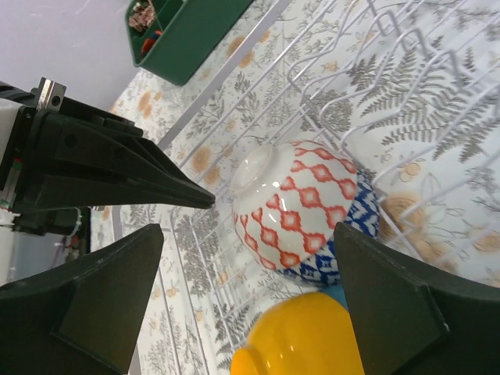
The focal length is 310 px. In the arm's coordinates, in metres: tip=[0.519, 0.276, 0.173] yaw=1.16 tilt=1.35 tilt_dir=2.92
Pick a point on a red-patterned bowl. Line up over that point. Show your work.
Red-patterned bowl: pixel (294, 187)
Spot straight below the gripper: (331, 259)
Offset right in the image ≈ -0.007 m
Offset up in the image ≈ 0.045 m
Image right, in the arm's axes = (cos(yaw), sin(yaw)) = (cos(1.16), sin(1.16)) = (0.399, 0.917)
Image up, in the arm's axes = (-sin(yaw), cos(yaw)) = (-0.917, 0.399)
Move = offset right * image right + offset up * image up = -0.007 * (0.399, 0.917) + 0.045 * (-0.917, 0.399) = (-0.044, 0.012) m
New position = tip + move = (0.519, 0.276) + (-0.044, 0.012) = (0.475, 0.288) m
Distance to move = sqrt((-0.044)^2 + 0.012^2) = 0.046 m
Lined up before moving (within 0.02 m)? 0.046 >= 0.02, so no
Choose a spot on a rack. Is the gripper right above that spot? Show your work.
Rack: pixel (417, 97)
Spot straight below the gripper: (331, 259)
Offset right in the image ≈ 0.071 m
Offset up in the image ≈ 0.140 m
Image right, in the arm's axes = (cos(yaw), sin(yaw)) = (cos(1.16), sin(1.16)) = (0.399, 0.917)
Image up, in the arm's axes = (-sin(yaw), cos(yaw)) = (-0.917, 0.399)
Move = offset right * image right + offset up * image up = 0.071 * (0.399, 0.917) + 0.140 * (-0.917, 0.399) = (-0.100, 0.121) m
New position = tip + move = (0.519, 0.276) + (-0.100, 0.121) = (0.419, 0.397) m
Distance to move = sqrt((-0.100)^2 + 0.121^2) = 0.157 m
Lined up (within 0.02 m)? 0.157 >= 0.02, so no
